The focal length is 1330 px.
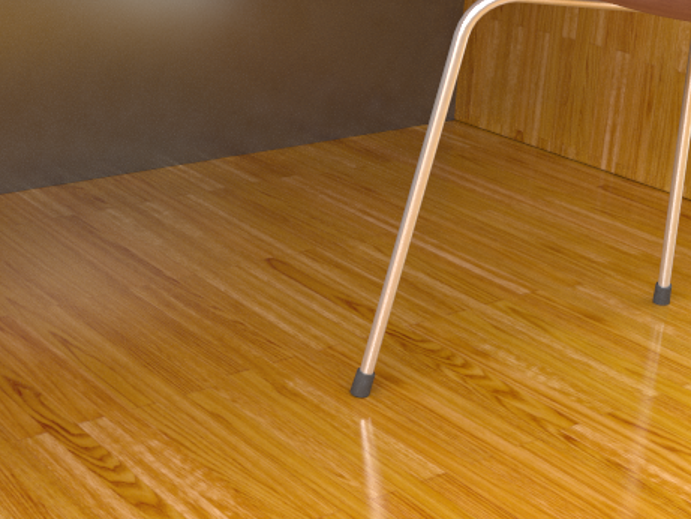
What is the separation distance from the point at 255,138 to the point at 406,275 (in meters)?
0.48

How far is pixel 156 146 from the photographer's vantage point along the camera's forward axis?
1.75 metres

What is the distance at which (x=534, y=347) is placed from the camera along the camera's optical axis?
4.23ft

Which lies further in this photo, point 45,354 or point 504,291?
point 504,291

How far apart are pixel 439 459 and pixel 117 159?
80 centimetres

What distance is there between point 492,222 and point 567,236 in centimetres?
9

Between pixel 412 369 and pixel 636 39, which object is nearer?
pixel 412 369

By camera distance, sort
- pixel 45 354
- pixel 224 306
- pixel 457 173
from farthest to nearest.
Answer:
pixel 457 173
pixel 224 306
pixel 45 354

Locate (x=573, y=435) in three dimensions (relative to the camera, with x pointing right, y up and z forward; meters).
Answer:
(0.19, -0.15, 1.12)

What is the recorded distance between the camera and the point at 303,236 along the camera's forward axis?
5.08 ft

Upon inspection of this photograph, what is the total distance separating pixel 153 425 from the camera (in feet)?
3.60

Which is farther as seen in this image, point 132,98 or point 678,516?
point 132,98

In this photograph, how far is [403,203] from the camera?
1.68 meters

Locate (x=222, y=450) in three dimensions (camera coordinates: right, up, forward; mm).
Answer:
(-99, -154, 1063)

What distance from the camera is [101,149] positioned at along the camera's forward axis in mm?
1699

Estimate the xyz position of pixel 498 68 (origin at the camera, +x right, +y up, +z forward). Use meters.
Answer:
(0.23, 0.28, 1.99)

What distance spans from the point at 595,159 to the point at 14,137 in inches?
31.3

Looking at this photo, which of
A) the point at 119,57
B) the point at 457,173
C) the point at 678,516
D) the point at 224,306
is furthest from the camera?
the point at 457,173

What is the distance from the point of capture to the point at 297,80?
1864 millimetres

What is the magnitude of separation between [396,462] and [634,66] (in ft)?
2.96

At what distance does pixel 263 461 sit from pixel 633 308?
51 centimetres

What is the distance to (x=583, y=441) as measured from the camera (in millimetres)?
1115

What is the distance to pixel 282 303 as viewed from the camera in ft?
4.44
